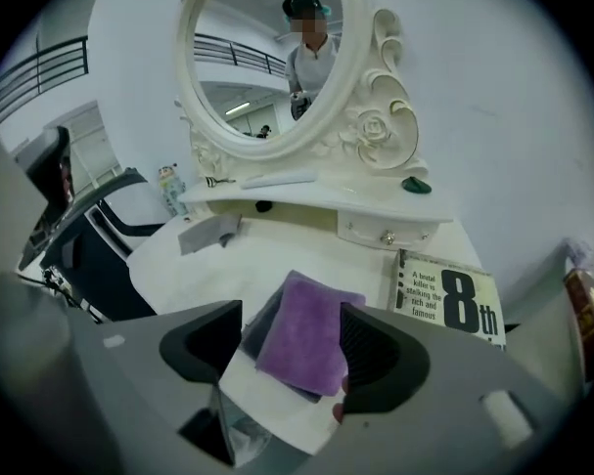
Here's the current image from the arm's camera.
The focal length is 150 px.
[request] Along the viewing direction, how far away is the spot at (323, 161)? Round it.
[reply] 0.31 m
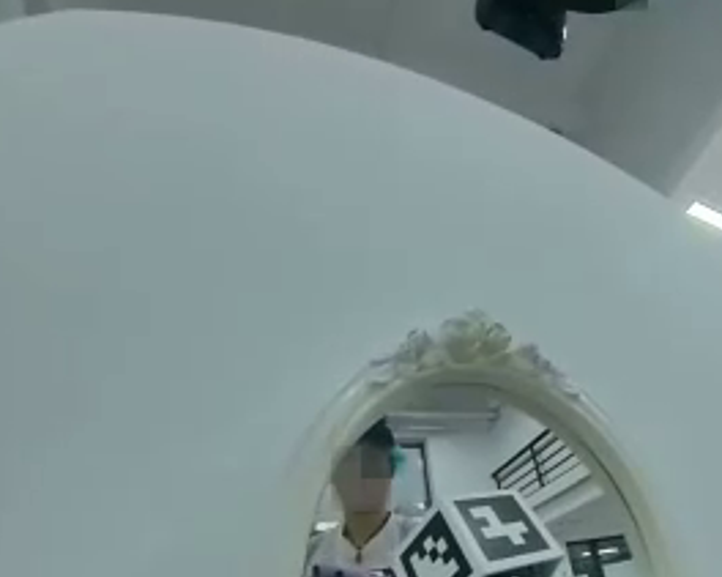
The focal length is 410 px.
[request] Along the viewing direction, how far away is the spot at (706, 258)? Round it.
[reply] 1.10 m
